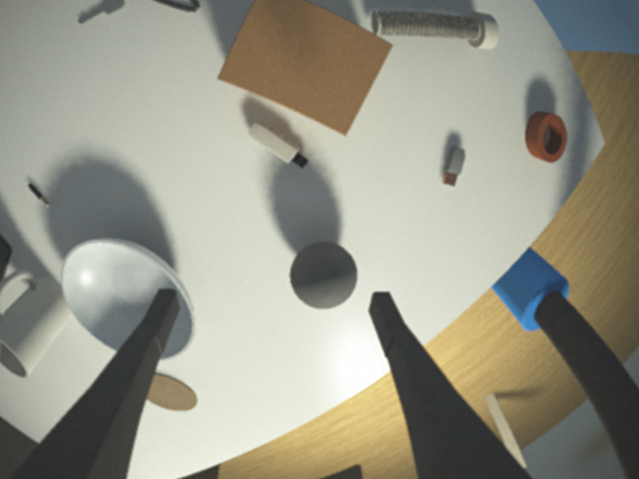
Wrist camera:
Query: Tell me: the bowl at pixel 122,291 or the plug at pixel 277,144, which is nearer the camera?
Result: The plug.
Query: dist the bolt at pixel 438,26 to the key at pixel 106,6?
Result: Around 0.261 m.
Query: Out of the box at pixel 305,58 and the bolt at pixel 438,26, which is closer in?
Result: The box.
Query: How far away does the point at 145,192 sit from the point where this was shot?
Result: Around 0.227 m.
